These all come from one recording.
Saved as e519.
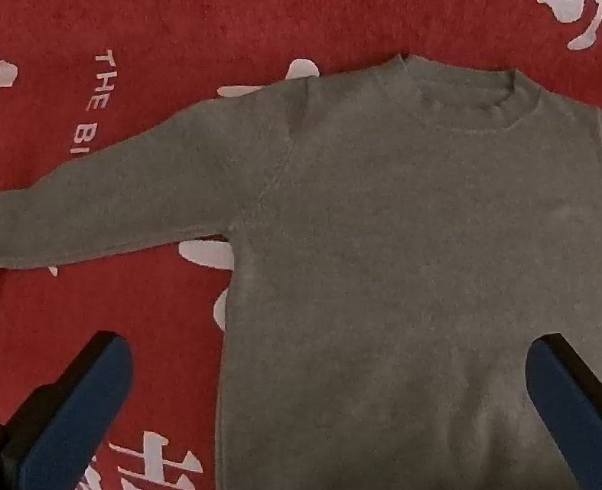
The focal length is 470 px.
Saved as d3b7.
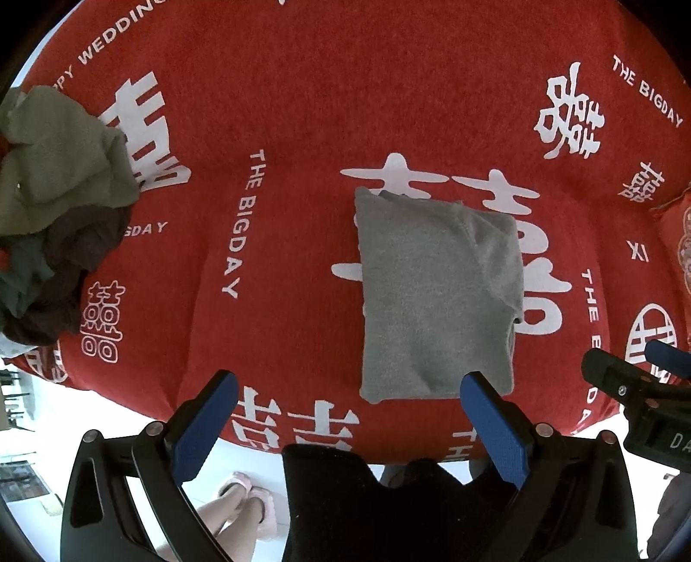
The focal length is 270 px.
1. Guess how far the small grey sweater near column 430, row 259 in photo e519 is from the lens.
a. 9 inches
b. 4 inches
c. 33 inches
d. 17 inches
d
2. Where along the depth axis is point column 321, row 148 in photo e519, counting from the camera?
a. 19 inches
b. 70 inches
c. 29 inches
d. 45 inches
a
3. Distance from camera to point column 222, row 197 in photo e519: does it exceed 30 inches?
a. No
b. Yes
a
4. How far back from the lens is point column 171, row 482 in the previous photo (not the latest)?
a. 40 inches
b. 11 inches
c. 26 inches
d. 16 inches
d
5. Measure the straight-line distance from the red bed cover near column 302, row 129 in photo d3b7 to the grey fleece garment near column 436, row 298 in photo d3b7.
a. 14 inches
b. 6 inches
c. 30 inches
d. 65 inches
a
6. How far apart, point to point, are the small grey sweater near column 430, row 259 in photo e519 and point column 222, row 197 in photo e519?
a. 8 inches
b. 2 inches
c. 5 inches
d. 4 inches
a
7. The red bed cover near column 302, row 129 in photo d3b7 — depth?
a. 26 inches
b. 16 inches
b
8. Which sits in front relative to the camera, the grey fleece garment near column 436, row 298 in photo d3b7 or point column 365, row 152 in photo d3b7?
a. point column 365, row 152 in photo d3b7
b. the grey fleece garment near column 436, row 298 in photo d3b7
b
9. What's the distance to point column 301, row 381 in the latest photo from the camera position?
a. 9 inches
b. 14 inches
b
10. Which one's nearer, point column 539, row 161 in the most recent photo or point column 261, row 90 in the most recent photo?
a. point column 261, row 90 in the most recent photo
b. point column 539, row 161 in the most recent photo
a
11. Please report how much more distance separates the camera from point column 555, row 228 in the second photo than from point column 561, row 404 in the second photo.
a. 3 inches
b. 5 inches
a
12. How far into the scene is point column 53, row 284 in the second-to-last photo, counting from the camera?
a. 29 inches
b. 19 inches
b
